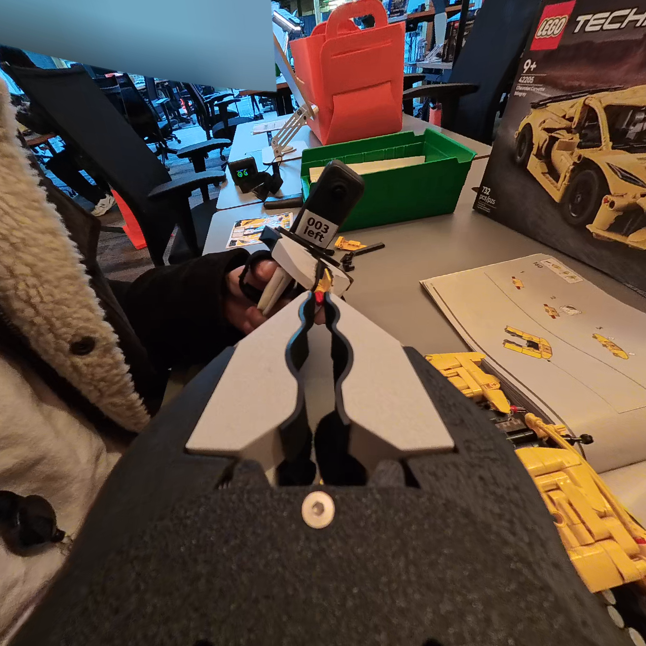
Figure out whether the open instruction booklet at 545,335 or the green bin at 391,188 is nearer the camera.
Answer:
the open instruction booklet
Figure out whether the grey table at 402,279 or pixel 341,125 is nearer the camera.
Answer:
the grey table at 402,279
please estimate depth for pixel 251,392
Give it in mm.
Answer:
78 millimeters
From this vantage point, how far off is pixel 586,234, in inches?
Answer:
14.2 inches
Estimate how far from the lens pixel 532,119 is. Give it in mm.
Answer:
381 millimeters
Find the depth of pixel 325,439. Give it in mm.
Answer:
251 millimeters
